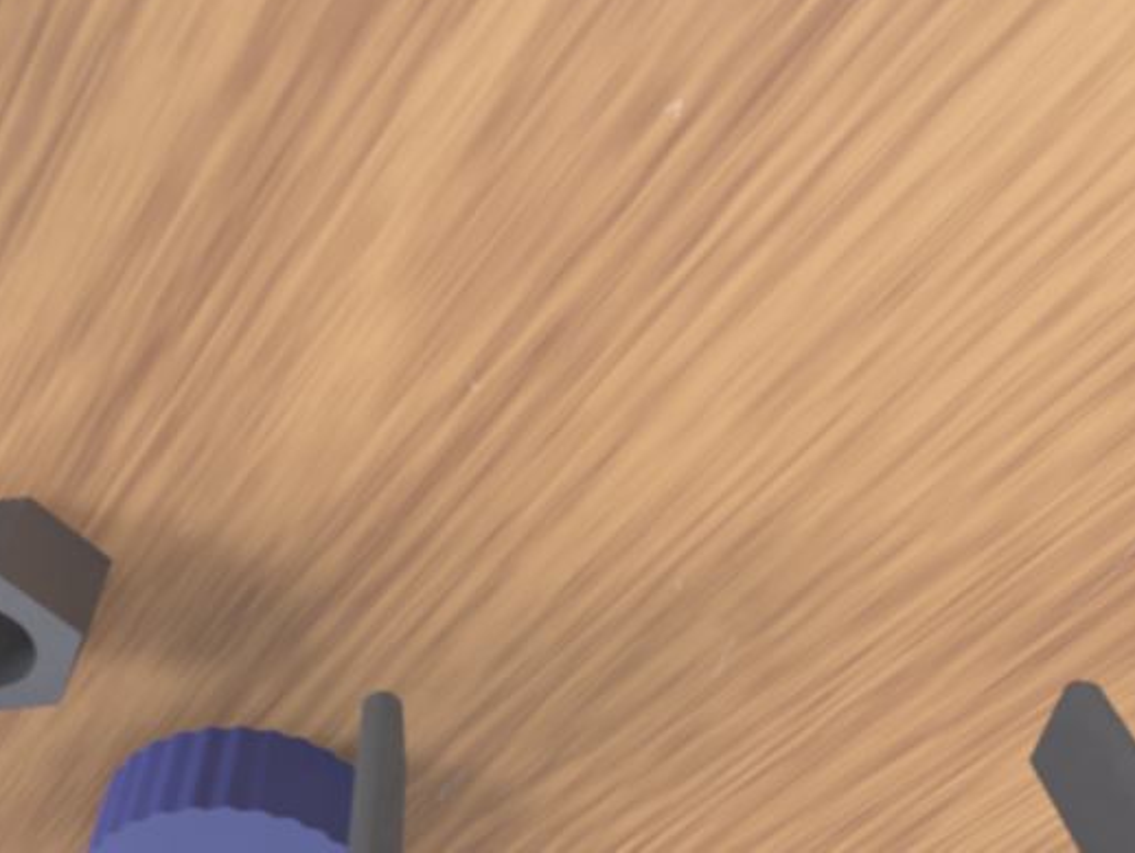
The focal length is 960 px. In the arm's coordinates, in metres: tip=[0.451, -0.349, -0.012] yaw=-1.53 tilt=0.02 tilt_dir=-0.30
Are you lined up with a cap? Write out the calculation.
Cap: pixel (228, 797)
Where the gripper would land: (658, 490)
Gap right in the picture ~ -0.078 m
Gap up in the picture ~ -0.060 m
Picture right, in the arm's axes = (cos(yaw), sin(yaw)) = (cos(-1.53), sin(-1.53)) = (0.041, -0.999)
Picture up, in the arm's axes = (-sin(yaw), cos(yaw)) = (0.999, 0.041)
Move = gap right * picture right + gap up * picture up = -0.078 * (0.041, -0.999) + (-0.060) * (0.999, 0.041) = (-0.063, 0.075) m
Goal = tip + move = (0.451, -0.349) + (-0.063, 0.075) = (0.388, -0.274) m
Length of the move = sqrt((-0.063)**2 + 0.075**2) = 0.098 m
Lined up (within 0.02 m)? 0.098 >= 0.02, so no
